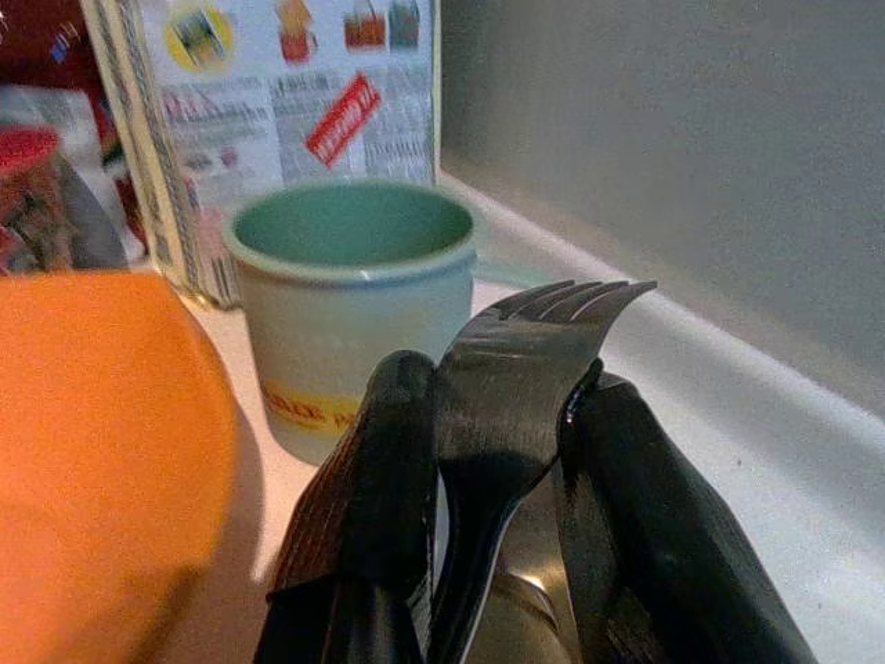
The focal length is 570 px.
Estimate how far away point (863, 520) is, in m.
0.18
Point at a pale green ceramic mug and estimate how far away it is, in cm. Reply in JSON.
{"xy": [351, 298], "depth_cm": 15.4}
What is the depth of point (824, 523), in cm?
18.1
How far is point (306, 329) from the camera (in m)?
0.16
